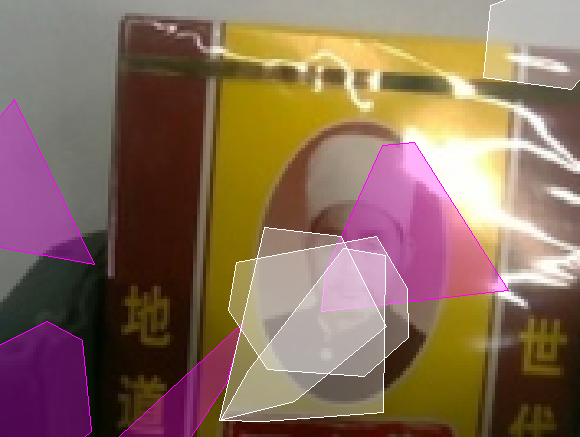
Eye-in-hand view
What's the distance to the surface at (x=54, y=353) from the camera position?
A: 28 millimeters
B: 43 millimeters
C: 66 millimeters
C: 66 millimeters
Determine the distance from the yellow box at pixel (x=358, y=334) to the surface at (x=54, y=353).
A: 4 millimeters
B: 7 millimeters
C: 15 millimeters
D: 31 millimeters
D: 31 millimeters
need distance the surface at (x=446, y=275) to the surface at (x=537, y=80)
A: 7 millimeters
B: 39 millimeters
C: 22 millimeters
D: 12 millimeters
C: 22 millimeters
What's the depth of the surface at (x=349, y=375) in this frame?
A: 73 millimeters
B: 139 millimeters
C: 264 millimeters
A: 73 millimeters
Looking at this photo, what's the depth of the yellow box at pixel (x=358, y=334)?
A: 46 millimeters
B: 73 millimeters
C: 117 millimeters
B: 73 millimeters
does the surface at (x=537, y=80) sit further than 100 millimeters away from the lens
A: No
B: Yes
A: No
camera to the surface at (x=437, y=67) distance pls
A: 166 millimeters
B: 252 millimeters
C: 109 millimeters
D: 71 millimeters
D: 71 millimeters
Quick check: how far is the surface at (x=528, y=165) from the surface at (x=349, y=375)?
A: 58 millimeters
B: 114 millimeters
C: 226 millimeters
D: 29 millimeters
D: 29 millimeters
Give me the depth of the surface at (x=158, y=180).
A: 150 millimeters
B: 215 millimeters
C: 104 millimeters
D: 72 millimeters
D: 72 millimeters
